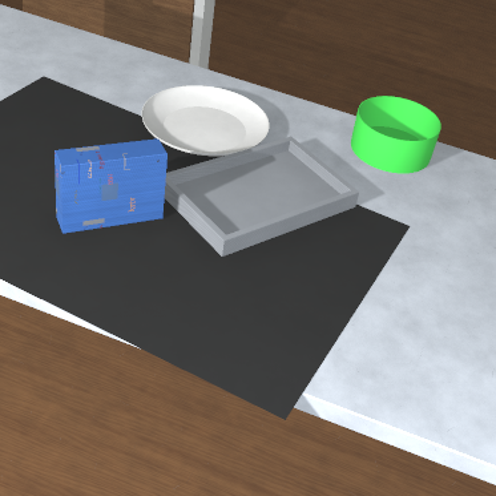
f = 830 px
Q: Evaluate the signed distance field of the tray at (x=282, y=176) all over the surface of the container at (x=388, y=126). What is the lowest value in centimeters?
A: 9.3
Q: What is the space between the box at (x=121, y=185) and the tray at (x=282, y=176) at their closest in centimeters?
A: 1.9
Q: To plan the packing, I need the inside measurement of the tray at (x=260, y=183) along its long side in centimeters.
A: 22.3
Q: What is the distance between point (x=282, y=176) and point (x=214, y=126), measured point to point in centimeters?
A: 16.4
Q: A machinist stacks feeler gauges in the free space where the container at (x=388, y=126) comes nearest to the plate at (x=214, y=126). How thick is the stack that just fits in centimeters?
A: 13.7
